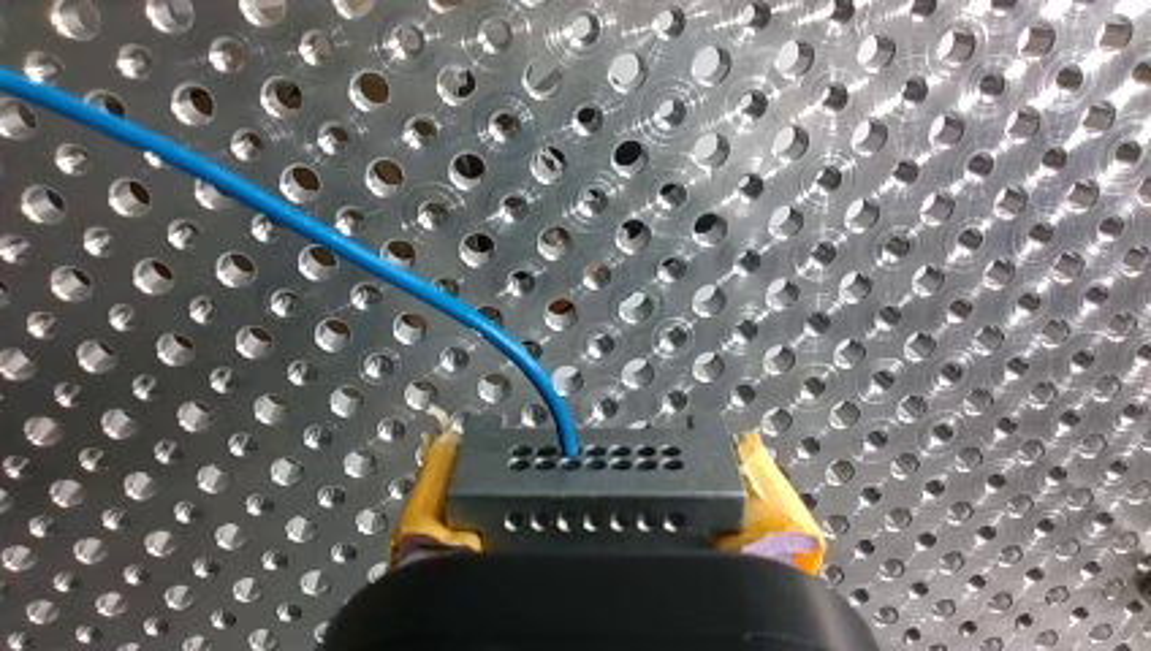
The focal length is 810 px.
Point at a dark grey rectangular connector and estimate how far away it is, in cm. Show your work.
Position in the image: (644, 495)
Endpoints: (451, 484), (739, 484)
Size in pixels = 739 - 451 = 288 px
Real size ≈ 4.0 cm
Distance = focal length · real size / size in pixels = 810 · 4.0 / 288 = 11.2 cm
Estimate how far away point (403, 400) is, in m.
0.22
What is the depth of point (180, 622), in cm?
25.0
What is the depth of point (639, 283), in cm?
21.6
